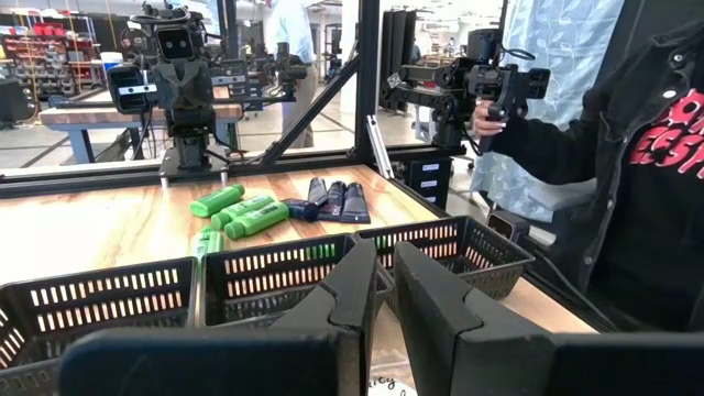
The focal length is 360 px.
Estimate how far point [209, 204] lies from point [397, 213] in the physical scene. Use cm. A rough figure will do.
35
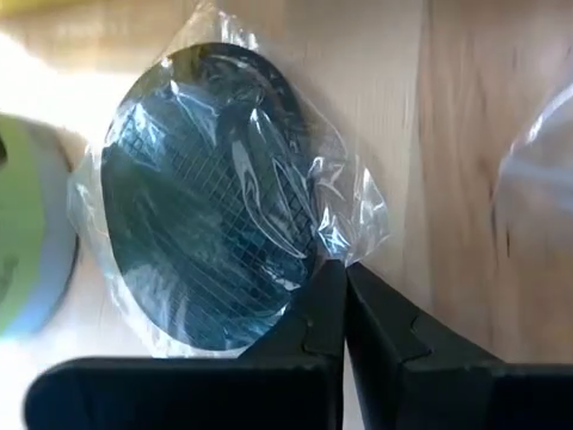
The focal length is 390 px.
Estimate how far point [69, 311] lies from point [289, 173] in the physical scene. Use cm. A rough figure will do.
12
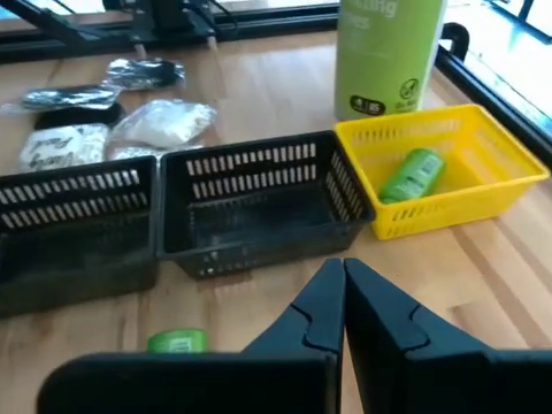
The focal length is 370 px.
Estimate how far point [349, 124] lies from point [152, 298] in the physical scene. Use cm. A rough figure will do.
22
